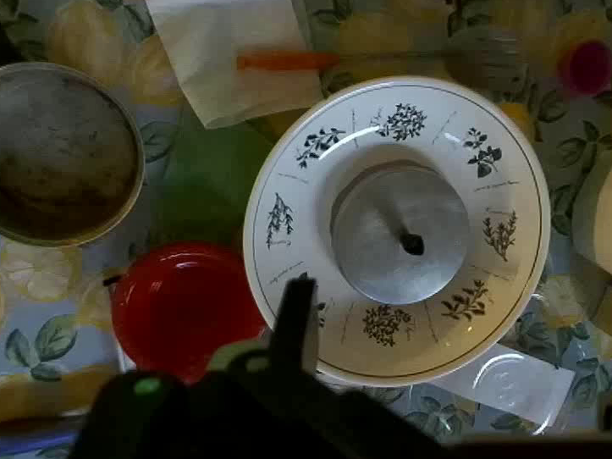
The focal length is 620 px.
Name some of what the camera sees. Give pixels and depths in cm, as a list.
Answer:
- bowl [519,168]: 62.4 cm
- orange-handled utensil [286,59]: 63.2 cm
- pot [46,156]: 62.2 cm
- red cup [184,309]: 66.5 cm
- white paper [223,8]: 61.4 cm
- matte grey metal lid [378,257]: 64.6 cm

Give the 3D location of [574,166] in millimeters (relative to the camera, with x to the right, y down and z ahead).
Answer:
(317, -75, 705)

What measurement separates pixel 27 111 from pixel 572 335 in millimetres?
665

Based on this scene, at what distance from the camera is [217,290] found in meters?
0.67

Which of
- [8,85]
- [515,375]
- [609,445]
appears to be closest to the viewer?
[609,445]

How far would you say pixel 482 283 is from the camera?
0.68 meters

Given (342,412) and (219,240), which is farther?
(219,240)

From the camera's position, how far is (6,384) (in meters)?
0.69

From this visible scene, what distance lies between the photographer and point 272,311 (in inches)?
24.36

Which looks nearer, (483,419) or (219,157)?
(219,157)

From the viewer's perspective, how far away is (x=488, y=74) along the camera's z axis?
0.66m

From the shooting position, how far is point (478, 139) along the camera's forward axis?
632 mm

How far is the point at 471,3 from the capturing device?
0.64m

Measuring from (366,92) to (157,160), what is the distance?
22.3 cm

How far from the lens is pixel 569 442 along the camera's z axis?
94 millimetres

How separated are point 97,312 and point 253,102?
0.28 m

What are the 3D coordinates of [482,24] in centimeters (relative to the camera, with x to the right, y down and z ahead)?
(19.0, -22.1, 64.9)

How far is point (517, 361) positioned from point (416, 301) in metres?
0.18
